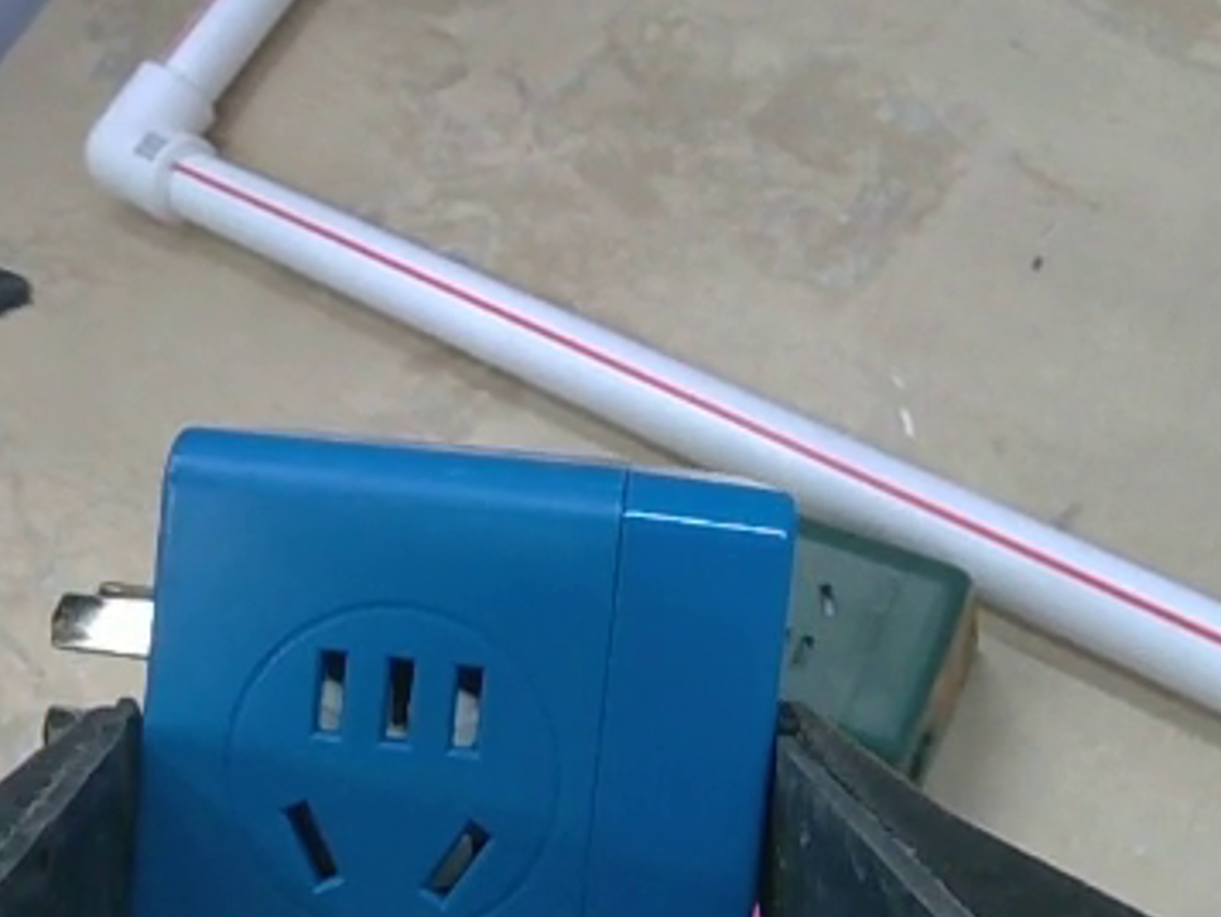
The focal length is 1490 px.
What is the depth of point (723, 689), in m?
0.133
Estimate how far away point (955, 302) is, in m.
0.448
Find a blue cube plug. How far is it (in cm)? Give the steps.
Position in the image: (470, 634)
Endpoints: (143, 730), (765, 799)
Apparent span = √((765 − 143)² + (799 − 730)²) = 626 px
Physical span ≈ 5.7 cm
Depth = focal length × physical span ÷ apparent span = 1490 × 5.7 ÷ 626 = 13.6 cm
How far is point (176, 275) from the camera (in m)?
0.553
